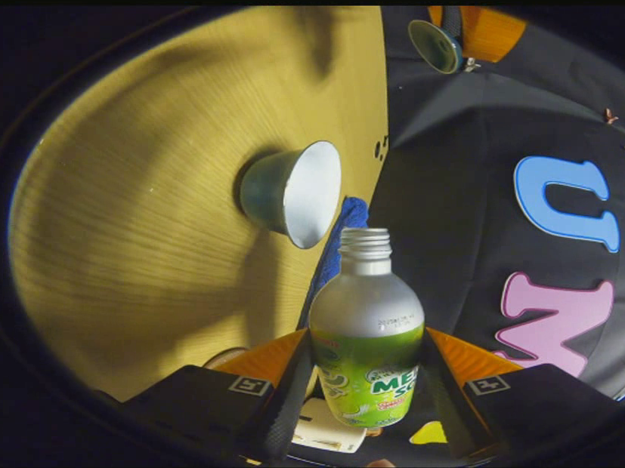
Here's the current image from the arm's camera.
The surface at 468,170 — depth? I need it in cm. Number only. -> 39.4
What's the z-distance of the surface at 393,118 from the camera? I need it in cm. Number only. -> 47.0
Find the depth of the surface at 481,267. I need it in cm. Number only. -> 34.5
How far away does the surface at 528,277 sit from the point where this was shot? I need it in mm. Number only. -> 288
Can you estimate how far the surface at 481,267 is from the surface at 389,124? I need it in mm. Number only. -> 404
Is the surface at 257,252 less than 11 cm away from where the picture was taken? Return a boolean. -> False
